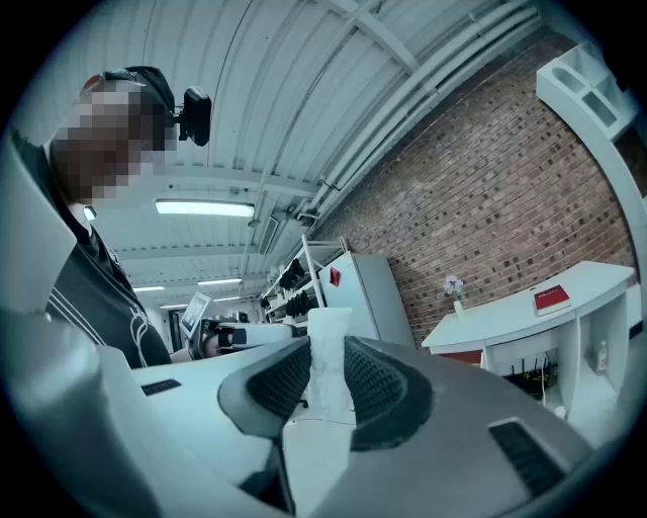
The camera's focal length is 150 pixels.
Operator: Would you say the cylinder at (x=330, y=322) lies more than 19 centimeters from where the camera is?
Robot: No.
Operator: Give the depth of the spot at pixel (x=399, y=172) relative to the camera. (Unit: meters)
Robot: Approximately 1.511 meters.
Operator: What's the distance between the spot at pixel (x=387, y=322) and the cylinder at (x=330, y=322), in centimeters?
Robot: Approximately 138.1 centimeters.
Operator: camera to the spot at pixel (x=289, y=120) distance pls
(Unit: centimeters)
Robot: Approximately 128.7 centimeters.
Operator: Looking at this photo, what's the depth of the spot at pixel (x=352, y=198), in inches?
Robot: Approximately 84.6 inches.
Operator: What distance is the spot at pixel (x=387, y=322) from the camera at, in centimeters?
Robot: Approximately 126.1 centimeters.
